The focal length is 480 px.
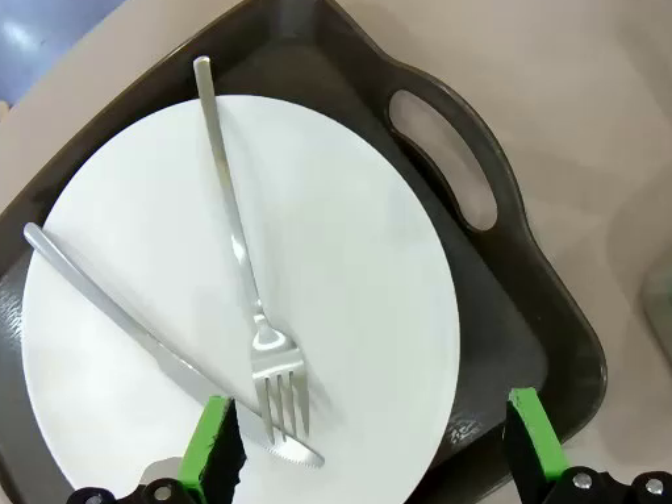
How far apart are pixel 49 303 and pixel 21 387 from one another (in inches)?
3.08

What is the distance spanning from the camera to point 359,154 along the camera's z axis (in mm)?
231

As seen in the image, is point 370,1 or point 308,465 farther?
point 370,1

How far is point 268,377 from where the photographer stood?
0.233m

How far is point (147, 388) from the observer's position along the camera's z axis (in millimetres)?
241

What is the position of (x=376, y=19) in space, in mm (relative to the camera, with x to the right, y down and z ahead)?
(23, -141, 266)

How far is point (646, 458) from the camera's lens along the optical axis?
0.202m

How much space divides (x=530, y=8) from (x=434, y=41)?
0.220 feet

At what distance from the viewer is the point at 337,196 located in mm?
232

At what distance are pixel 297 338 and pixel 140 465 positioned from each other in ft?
0.392

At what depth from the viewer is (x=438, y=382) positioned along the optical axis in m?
0.208

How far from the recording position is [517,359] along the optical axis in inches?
8.67

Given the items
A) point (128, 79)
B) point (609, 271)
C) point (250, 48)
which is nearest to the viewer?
point (609, 271)

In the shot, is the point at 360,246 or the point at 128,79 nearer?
the point at 360,246

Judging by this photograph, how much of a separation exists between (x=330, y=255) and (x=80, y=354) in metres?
0.160

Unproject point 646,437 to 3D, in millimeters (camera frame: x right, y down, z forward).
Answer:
(165, 99, 204)

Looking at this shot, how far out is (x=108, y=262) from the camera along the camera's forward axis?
0.254 meters

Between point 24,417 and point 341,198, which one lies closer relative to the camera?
point 341,198

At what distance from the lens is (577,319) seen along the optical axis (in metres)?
0.197

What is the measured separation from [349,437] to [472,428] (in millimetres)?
62

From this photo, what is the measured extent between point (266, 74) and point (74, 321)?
0.186m

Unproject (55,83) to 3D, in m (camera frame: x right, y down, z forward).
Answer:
(-0.215, -0.130, 0.307)

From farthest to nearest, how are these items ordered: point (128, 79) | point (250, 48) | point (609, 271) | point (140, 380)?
1. point (128, 79)
2. point (250, 48)
3. point (140, 380)
4. point (609, 271)
